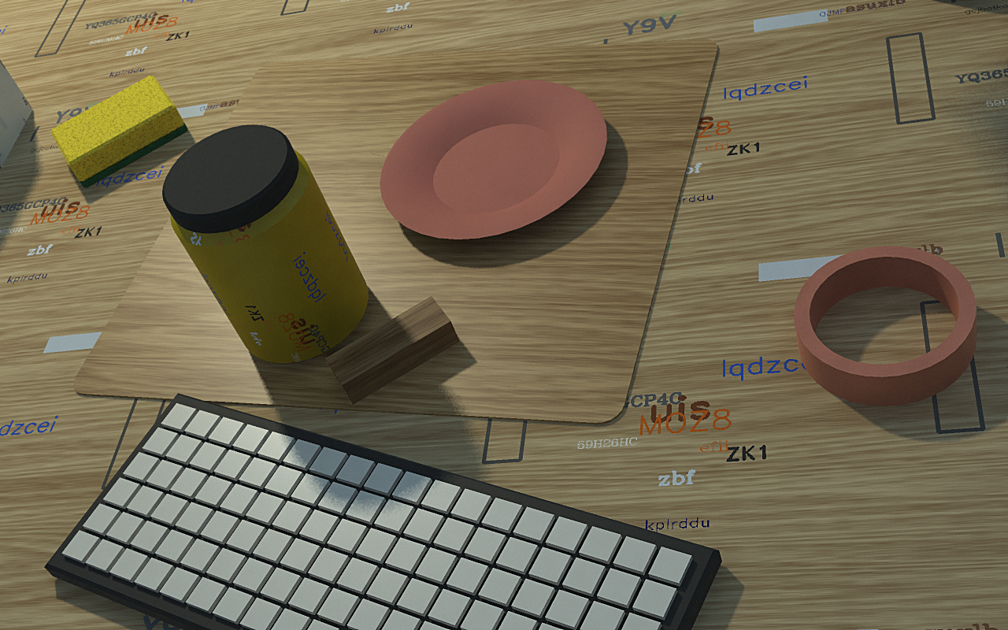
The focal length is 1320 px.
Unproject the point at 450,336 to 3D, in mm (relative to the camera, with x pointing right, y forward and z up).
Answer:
(-32, 788, -13)

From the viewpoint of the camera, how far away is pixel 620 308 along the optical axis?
77.7cm

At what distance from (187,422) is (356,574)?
17.2 cm

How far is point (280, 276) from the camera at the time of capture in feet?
2.50

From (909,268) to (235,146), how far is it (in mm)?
386

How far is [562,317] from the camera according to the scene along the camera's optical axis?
2.573ft

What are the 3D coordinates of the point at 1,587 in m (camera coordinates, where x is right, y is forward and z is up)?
(-0.289, 0.762, -0.157)

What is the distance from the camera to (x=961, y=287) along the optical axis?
69.1 centimetres

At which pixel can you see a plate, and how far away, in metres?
(493,159), 0.895 metres

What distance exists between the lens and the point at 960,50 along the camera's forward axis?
85.3cm

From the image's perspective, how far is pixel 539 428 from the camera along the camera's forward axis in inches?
28.92

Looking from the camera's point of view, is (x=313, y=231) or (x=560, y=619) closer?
(x=560, y=619)

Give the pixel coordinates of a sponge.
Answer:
(118, 131)

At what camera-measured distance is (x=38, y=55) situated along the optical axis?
117.4cm

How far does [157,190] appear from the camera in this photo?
3.234 ft

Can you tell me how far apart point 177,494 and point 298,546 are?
0.313 ft

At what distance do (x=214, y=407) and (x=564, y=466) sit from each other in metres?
0.22

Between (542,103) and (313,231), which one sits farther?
(542,103)

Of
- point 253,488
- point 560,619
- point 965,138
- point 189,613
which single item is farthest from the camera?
point 965,138
